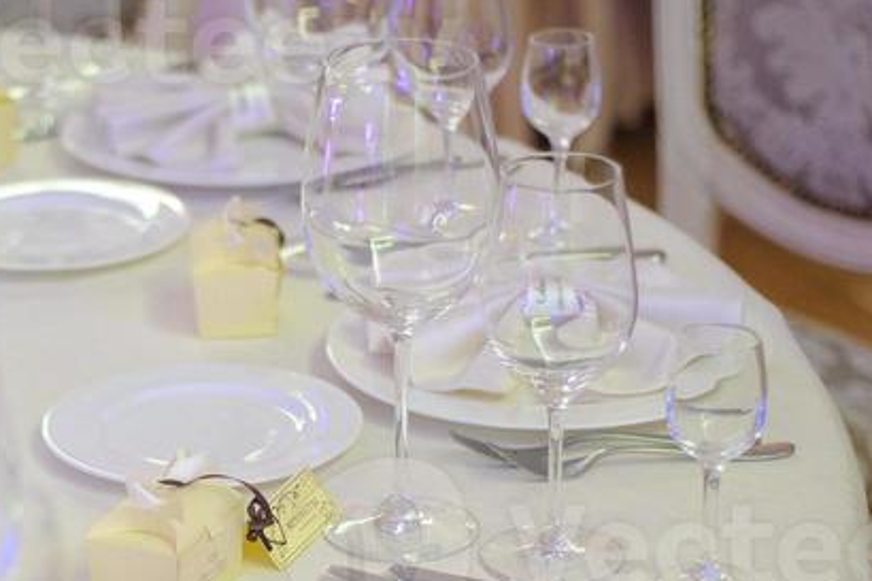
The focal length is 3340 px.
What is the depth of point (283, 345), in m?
1.936
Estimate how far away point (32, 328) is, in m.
1.968
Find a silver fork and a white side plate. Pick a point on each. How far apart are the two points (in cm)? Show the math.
Silver fork: at (602, 447), depth: about 177.2 cm
White side plate: at (203, 420), depth: about 181.6 cm
Difference in the image plane: about 21.2 cm
Depth difference = 181.6 - 177.2 = 4.4 cm
Straight-line distance = sqrt(difference in the image plane^2 + depth difference^2) = sqrt(21.2^2 + 4.4^2) = 21.7 cm
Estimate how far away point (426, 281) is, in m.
1.664
